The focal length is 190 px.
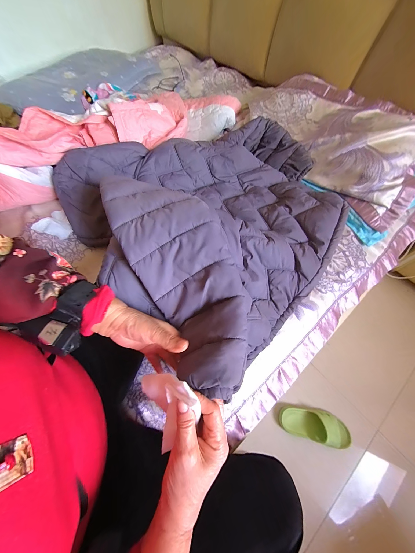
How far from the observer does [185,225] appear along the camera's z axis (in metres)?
0.328

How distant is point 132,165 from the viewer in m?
0.594

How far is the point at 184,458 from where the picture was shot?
0.659 ft

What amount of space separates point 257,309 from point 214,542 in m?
0.376

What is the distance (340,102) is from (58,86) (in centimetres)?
114.1

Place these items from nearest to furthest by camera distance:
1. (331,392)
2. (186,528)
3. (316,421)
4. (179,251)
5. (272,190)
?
(186,528) → (179,251) → (272,190) → (316,421) → (331,392)

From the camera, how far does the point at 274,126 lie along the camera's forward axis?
2.094ft

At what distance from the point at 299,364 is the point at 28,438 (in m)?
0.497

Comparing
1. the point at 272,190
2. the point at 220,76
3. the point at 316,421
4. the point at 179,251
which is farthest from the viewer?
the point at 220,76

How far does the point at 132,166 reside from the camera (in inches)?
23.42

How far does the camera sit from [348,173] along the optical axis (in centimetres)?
59.8

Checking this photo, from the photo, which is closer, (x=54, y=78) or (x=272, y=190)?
(x=272, y=190)

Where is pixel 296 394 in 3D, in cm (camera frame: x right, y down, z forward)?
(35.2, 46.9, 75.3)

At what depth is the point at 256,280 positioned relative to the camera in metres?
0.436

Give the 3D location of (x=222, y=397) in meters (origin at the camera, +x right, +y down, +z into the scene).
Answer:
(0.019, 0.149, 0.234)

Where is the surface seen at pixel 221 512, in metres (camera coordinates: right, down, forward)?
(0.023, 0.405, 0.326)

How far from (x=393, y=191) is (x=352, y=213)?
107 mm

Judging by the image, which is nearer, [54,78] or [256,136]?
[256,136]

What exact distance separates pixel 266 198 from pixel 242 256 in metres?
0.260

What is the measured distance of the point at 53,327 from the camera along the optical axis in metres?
0.241

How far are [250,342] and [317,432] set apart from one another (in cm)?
55.7

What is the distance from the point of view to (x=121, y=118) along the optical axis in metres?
0.596

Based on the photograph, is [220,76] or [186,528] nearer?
[186,528]
